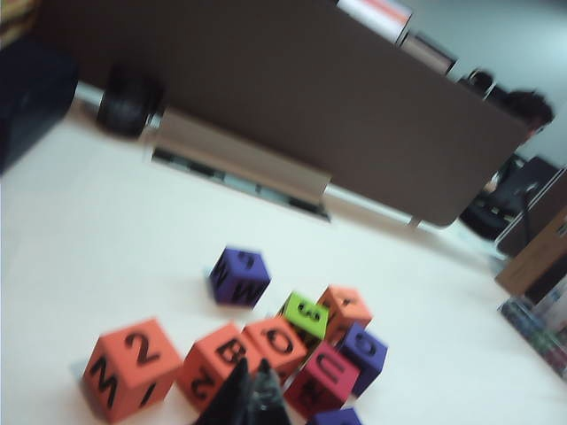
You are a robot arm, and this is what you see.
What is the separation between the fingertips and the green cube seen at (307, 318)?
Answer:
Around 37.6 cm, I'd say.
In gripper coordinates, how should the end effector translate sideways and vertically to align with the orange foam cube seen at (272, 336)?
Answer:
Shift 1.2 cm left and 22.9 cm down.
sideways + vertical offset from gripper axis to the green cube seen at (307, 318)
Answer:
Shift 2.6 cm right and 24.9 cm down.
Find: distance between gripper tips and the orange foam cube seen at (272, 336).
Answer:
It measures 32.7 cm.
